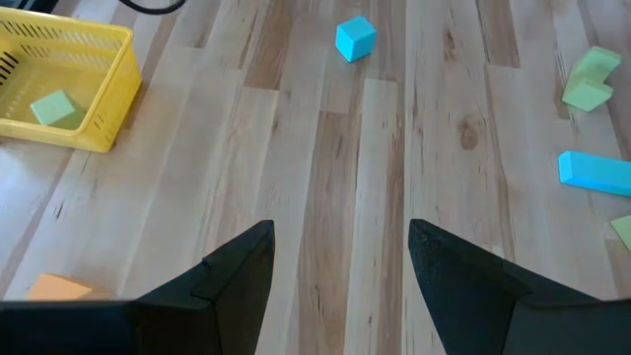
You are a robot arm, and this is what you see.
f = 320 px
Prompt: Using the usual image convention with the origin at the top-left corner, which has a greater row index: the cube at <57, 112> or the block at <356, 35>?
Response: the cube

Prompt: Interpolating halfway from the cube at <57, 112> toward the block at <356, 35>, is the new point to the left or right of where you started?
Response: right

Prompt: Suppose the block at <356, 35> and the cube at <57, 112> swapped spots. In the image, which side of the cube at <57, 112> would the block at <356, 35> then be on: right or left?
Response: left

